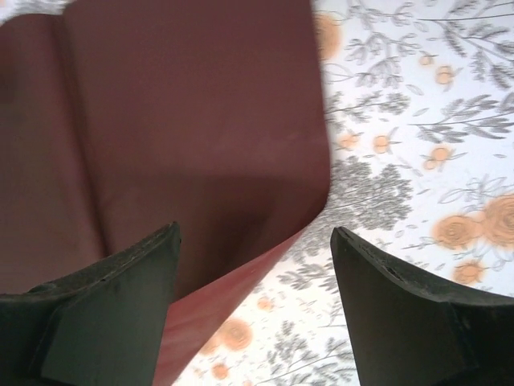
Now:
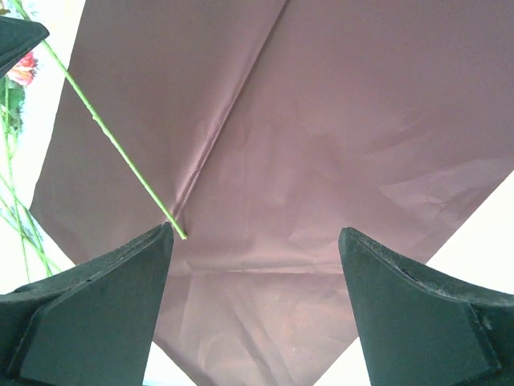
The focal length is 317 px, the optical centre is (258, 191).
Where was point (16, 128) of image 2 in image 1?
out of view
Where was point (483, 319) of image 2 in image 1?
on the gripper
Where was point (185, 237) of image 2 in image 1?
hidden
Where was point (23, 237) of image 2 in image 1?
out of view
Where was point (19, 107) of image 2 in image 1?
out of view
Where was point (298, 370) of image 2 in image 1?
out of view
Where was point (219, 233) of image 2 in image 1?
hidden
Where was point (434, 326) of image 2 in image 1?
on the gripper
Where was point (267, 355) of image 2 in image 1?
out of view
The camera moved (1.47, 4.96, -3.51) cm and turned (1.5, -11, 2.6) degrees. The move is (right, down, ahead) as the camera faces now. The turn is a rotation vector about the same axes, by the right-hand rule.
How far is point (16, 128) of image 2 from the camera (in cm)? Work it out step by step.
Match in image 1: out of view, so can't triangulate
Depth ≈ 54.2 cm
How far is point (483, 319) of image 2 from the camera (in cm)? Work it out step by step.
Match in image 1: it moves with the camera, so can't triangulate
Depth ≈ 5.4 cm
